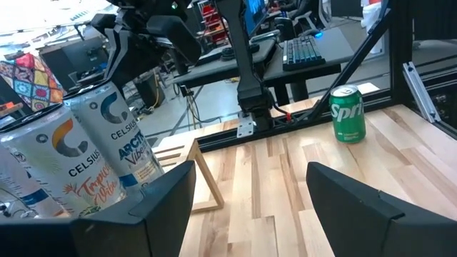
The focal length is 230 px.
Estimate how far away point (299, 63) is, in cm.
88.7
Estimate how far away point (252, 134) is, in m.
0.68
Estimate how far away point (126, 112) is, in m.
0.27
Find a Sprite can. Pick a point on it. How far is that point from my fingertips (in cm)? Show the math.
Where the fingertips would meet: pixel (252, 171), depth: about 11.0 cm
Sprite can: pixel (348, 113), depth: about 49.1 cm
Ahead = object depth - fingertip depth = 49.1 - 11.0 = 38.1 cm
Right of the fingertips: about 24.2 cm
Down from the fingertips: about -5.5 cm
Straight-line distance = sqrt(ahead^2 + right^2 + down^2) = sqrt(38.1^2 + 24.2^2 + (-5.5)^2) = 45.5 cm
